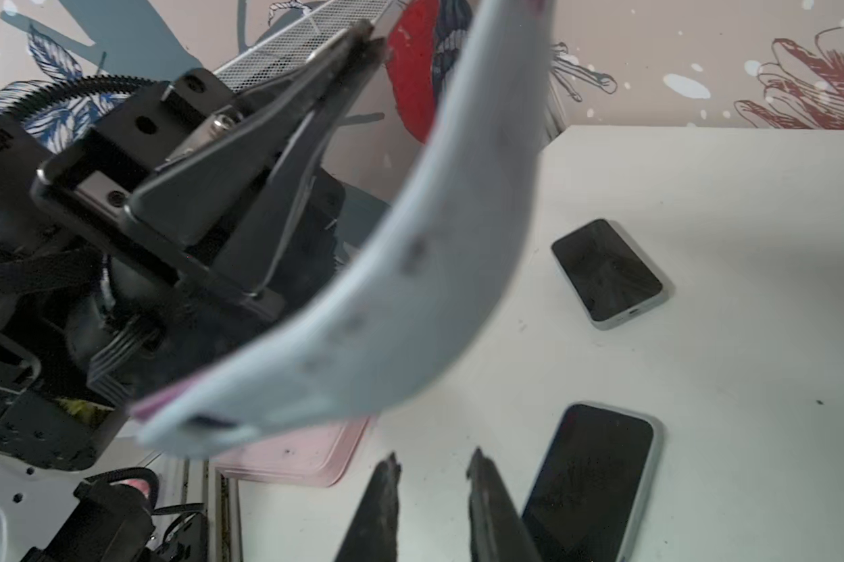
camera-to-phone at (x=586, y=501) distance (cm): 30.9
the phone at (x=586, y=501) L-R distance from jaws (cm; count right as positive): +10.3
